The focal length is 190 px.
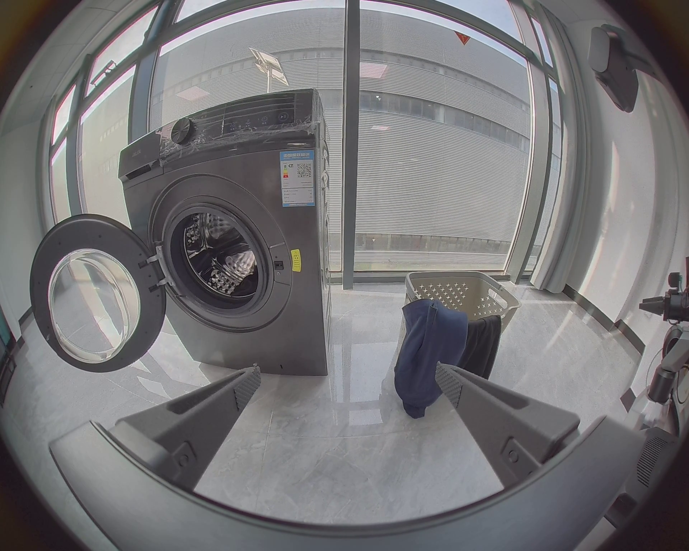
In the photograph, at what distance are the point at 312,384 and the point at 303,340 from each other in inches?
8.75

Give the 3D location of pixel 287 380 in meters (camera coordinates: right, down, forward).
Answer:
(-0.214, 0.401, 0.631)

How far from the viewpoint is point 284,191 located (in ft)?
1.129

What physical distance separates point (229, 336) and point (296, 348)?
0.228 metres

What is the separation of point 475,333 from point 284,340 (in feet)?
1.850

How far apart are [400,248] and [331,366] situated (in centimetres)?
91.8

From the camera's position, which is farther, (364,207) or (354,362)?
(364,207)

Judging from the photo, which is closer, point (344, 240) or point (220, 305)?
point (220, 305)

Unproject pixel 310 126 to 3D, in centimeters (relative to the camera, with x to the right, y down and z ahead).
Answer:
(-6.1, -26.9, 28.0)

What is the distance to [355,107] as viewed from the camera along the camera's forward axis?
729 mm

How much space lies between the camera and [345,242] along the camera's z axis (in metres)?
1.069

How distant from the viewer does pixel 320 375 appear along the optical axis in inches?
25.10

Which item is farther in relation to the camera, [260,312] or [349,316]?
[349,316]

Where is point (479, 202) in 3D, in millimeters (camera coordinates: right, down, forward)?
(1000, -530, 1128)

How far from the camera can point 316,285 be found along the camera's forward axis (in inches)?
17.66

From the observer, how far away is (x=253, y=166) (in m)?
0.317

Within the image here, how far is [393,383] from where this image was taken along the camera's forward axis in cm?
62.6

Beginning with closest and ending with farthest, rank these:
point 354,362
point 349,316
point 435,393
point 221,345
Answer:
point 435,393, point 221,345, point 354,362, point 349,316

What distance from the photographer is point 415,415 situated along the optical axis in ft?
1.631

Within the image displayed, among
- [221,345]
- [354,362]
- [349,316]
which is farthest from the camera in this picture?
[349,316]

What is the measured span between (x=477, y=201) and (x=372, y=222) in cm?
81.8

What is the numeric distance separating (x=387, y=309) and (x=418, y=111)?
1.208m

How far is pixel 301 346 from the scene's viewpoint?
0.555 meters
